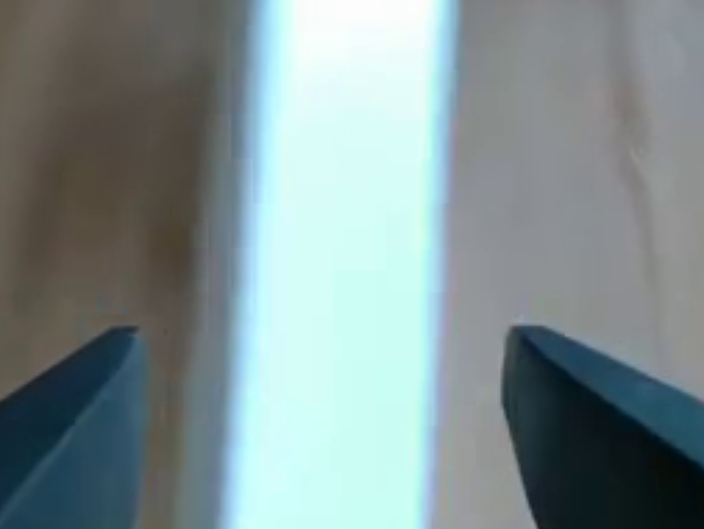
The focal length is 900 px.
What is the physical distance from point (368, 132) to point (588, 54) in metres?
0.20

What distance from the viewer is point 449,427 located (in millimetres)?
277

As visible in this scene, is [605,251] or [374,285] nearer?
[374,285]

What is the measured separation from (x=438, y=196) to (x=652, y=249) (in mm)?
78

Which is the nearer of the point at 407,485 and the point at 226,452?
the point at 226,452

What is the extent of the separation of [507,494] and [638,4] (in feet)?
0.70

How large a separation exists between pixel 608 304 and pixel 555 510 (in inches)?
8.76

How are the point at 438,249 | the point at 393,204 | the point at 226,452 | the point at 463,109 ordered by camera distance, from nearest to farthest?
the point at 226,452 → the point at 393,204 → the point at 438,249 → the point at 463,109

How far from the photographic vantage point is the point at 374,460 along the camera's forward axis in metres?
0.18

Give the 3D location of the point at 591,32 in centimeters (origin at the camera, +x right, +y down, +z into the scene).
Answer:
(9.3, -9.2, 36.2)

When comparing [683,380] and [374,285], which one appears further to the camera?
[683,380]

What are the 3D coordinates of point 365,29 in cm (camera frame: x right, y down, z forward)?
(0.3, -4.8, 18.2)

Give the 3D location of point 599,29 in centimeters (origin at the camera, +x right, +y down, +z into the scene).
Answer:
(9.7, -9.3, 36.4)

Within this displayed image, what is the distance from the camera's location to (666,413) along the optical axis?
0.276ft

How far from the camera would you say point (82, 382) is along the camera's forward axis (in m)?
0.08

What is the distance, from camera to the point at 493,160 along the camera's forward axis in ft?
1.06

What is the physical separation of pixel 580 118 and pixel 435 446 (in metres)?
0.14

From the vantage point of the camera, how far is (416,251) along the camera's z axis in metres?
0.19

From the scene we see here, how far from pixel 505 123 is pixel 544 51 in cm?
4.1

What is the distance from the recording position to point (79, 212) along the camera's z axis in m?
0.27

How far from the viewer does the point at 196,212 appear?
0.929 ft

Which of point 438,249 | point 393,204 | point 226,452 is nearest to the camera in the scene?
point 226,452

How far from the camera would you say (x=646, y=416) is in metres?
0.08
